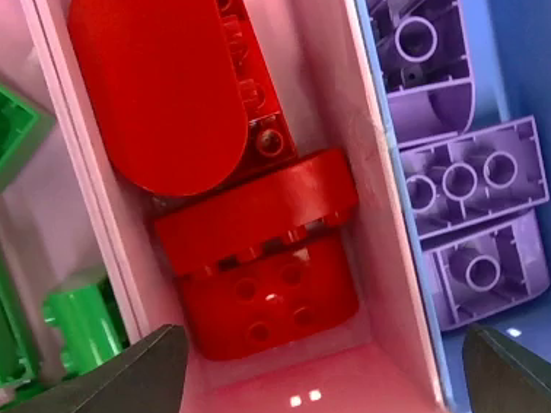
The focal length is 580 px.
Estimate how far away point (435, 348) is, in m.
0.166
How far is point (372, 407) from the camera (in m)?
0.177
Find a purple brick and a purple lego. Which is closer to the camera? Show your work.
Purple brick: pixel (480, 175), depth ≈ 20.6 cm
Purple lego: pixel (438, 101), depth ≈ 18.4 cm
Depths: 18.4 < 20.6
Closer: purple lego
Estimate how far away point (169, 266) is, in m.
0.182
